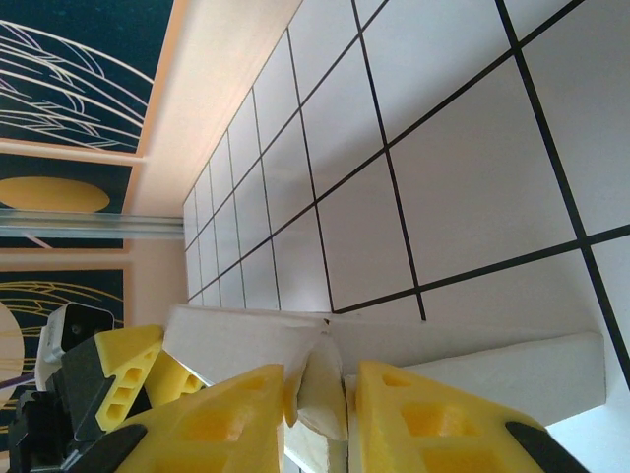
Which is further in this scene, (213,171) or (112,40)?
(213,171)

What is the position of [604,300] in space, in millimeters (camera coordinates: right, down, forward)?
(118, 24, 156)

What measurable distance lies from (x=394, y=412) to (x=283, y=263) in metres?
0.343

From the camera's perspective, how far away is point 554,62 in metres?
0.174

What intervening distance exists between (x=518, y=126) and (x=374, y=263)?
13.0cm

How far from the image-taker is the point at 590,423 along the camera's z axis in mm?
160

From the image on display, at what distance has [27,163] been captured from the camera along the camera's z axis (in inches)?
23.14

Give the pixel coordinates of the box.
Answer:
(472,349)

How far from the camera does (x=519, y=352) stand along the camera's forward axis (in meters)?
0.127

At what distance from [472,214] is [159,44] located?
369 millimetres

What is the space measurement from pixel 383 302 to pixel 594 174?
0.149 metres

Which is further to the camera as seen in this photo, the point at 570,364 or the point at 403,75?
the point at 403,75

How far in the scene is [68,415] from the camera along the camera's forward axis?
0.236 m

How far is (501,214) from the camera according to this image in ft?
0.642

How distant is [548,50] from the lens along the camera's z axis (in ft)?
0.577

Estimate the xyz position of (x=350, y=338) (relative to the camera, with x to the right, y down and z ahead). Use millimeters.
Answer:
(10, 26, 104)

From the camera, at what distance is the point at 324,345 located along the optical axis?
9.6 cm

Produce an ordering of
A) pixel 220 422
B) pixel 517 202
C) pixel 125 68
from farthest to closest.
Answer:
1. pixel 125 68
2. pixel 517 202
3. pixel 220 422
